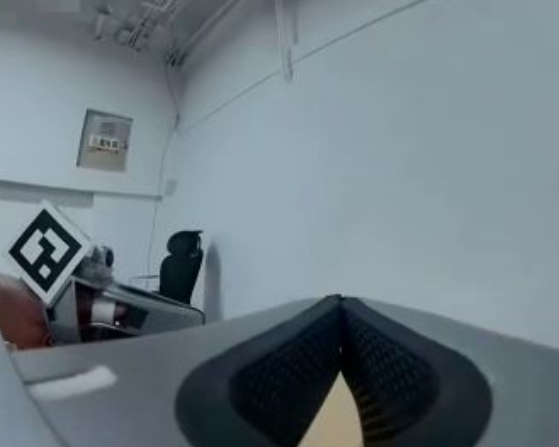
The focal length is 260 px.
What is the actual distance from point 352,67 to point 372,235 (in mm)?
761

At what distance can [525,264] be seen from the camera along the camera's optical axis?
54.9 centimetres

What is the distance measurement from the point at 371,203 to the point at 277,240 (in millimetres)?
570

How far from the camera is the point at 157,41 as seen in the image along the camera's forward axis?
7.161 ft

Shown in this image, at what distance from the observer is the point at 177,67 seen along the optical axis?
2506 millimetres

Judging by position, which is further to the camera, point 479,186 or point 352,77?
point 352,77

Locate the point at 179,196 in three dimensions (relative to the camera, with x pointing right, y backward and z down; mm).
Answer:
(-913, -2348, -226)

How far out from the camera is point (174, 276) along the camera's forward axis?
5.281 ft

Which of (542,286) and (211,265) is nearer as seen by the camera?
(542,286)

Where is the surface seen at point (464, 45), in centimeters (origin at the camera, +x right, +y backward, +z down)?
(64.1, -61.9, -62.8)

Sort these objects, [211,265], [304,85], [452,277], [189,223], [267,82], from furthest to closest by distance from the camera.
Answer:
[189,223] > [211,265] > [267,82] > [304,85] > [452,277]

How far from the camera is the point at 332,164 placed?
108.9 centimetres

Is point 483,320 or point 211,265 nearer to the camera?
point 483,320

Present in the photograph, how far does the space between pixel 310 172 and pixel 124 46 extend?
2498 millimetres

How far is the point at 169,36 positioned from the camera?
2131 mm

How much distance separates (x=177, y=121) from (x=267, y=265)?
191.9 centimetres

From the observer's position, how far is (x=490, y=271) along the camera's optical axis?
631mm

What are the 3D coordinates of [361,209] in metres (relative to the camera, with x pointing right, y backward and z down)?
(0.319, -0.983, -0.049)

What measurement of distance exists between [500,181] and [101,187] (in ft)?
8.95

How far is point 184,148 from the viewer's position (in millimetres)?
2307

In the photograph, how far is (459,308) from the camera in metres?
0.70

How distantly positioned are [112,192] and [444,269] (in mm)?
2544

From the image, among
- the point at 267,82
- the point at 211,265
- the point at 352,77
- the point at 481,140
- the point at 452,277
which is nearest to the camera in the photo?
the point at 481,140
